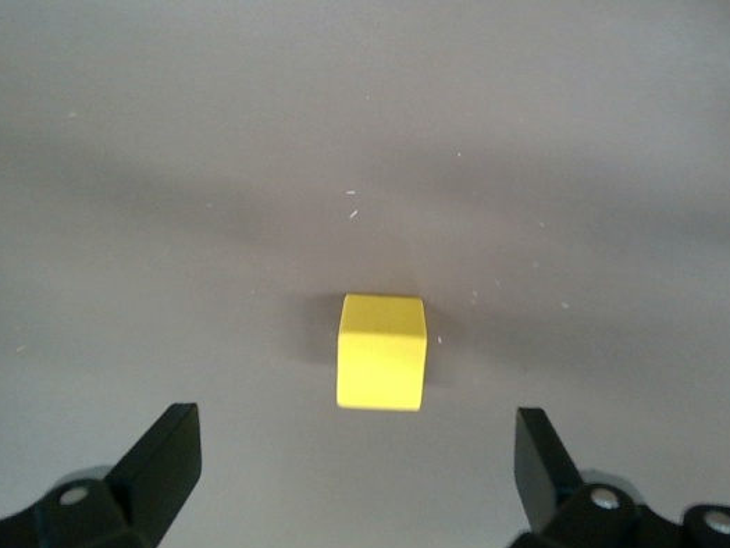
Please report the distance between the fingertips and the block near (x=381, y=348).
13.5 cm, roughly.
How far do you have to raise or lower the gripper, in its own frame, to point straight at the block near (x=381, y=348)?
Move 2.4 cm down.
